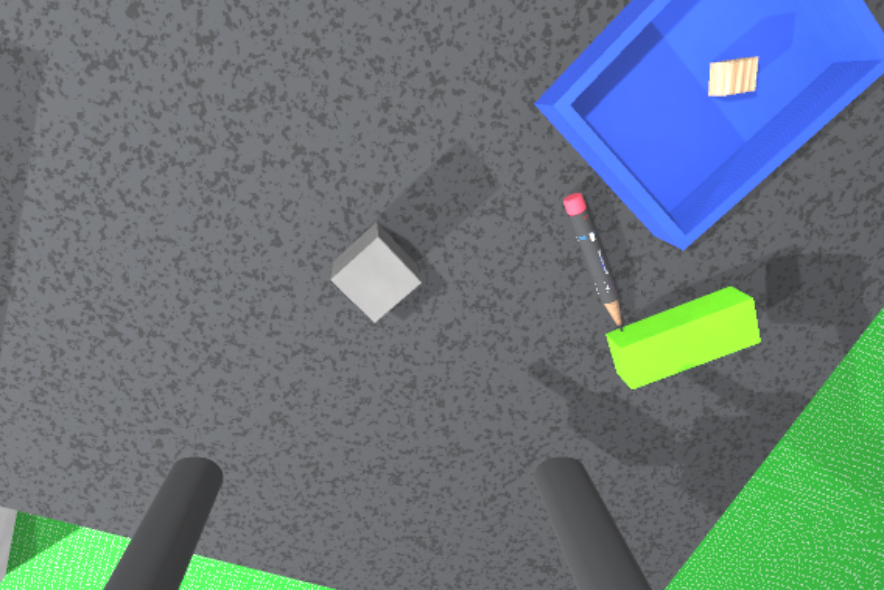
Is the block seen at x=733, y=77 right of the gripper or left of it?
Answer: My answer: right.
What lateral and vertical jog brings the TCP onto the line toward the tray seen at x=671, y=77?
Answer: It needs 20.7cm to the right and 10.6cm up.
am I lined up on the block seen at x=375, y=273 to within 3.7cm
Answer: yes
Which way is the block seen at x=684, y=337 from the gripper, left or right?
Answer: Right for the block seen at x=684, y=337.
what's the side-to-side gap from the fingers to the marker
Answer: 16.6cm to the right, more or less.
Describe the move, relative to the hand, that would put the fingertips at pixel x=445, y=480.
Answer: 6.2cm to the right, 24.5cm down and 30.5cm forward, relative to the hand.
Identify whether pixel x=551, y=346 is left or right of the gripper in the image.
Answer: Right, judging by the image.
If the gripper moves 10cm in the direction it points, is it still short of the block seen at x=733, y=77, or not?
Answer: yes
